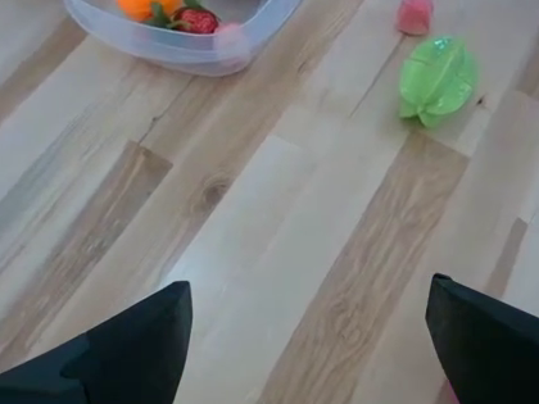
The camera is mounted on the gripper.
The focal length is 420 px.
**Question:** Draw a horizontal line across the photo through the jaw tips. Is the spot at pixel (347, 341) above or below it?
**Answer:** below

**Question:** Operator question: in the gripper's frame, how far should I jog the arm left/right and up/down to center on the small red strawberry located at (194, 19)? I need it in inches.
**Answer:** 2.5 to the left; 3.6 up

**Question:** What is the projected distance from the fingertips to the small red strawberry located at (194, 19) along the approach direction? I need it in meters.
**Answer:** 0.234

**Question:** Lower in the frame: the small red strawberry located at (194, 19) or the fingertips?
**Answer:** the fingertips

